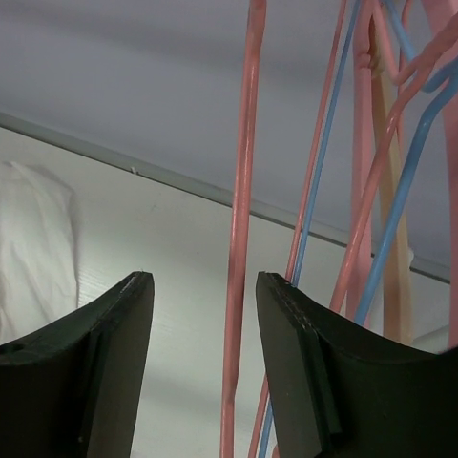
Operator: Operator check: the pink rod at (324, 91) left or right of TCP? Answer in JSON.
Robot: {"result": "right"}
Operator: Would moving the gripper 54 cm in its pointing direction leave it still before the pink rod at (324, 91)? Answer in JSON.
Robot: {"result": false}
